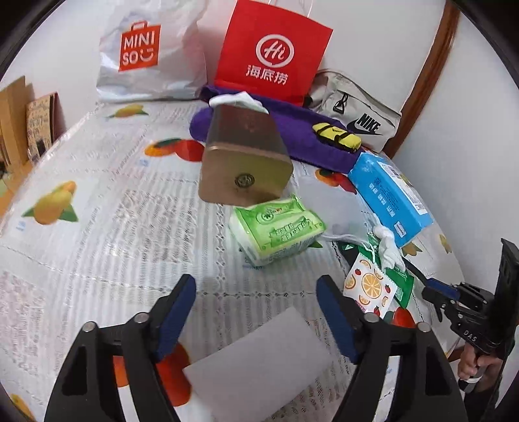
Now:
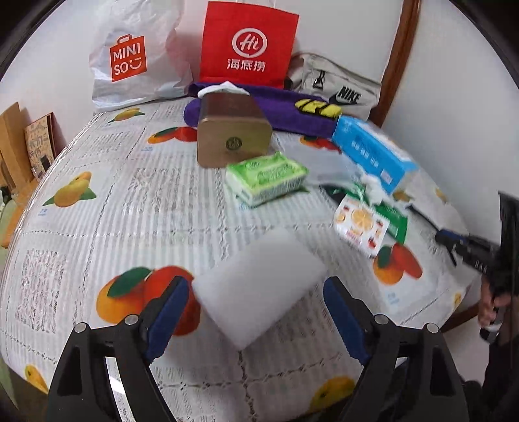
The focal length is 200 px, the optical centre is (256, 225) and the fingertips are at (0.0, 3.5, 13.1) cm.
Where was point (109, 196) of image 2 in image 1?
[91, 223]
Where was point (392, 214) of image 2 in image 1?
[401, 277]
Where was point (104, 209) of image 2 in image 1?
[85, 241]
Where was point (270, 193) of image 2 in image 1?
[281, 254]
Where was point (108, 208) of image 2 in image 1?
[90, 241]
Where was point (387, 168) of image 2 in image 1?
[402, 221]
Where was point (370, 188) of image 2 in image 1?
[385, 247]
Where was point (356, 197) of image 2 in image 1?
[369, 257]
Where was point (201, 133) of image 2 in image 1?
[208, 160]
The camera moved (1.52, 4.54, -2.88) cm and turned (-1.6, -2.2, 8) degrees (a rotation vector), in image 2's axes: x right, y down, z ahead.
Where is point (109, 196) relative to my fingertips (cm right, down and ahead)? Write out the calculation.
Match in image 1: (91, 223)
Lens distortion: too large to triangulate
Depth ≈ 16.7 cm
Right of the camera ≈ -15.5 cm
Down from the camera ≈ -3.0 cm
Offset = (right, down, depth) - fingertips = (-15.5, -3.0, 16.7) - (0.0, 3.5, 13.1) = (-15.5, -6.5, 3.6) cm
Is that point where the fingertips would close? no
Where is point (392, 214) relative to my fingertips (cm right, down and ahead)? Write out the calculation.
Match in image 1: (401, 277)
Lens distortion: too large to triangulate
Depth ≈ 21.6 cm
Right of the camera ≈ 17.6 cm
Down from the camera ≈ -1.5 cm
Offset = (right, down, depth) - fingertips = (17.6, -1.5, 21.6) - (0.0, 3.5, 13.1) = (17.6, -5.0, 8.5) cm
Is that point where the fingertips would close? no
